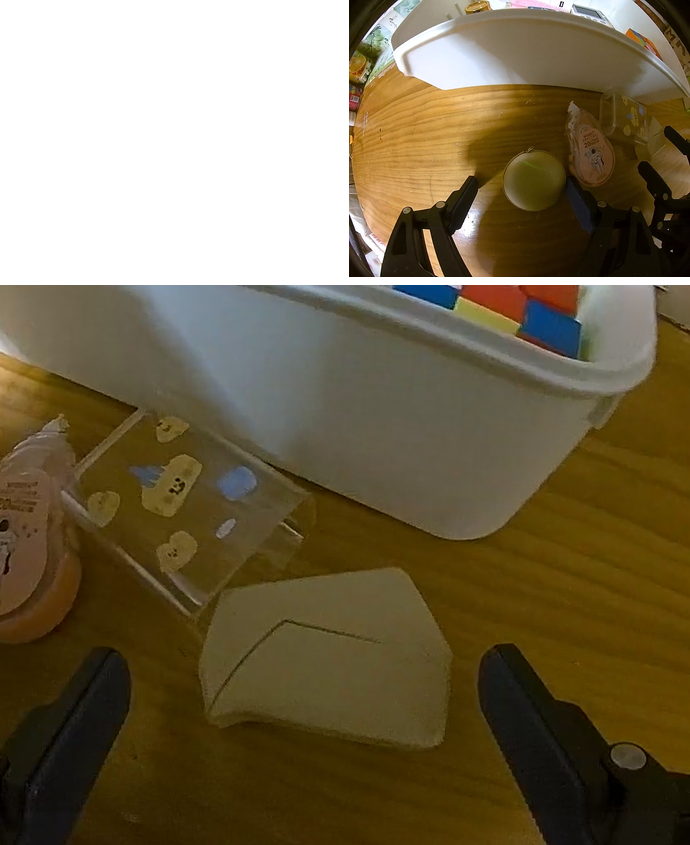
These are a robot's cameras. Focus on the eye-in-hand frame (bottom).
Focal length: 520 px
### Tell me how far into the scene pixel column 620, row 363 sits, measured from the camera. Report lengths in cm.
8.0 cm

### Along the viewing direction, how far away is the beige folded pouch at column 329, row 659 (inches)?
4.7 in

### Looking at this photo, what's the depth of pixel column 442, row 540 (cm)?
15.8 cm

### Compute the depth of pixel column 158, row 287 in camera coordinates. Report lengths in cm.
9.9 cm

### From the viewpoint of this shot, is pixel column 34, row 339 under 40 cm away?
yep

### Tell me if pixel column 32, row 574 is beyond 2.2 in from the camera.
yep

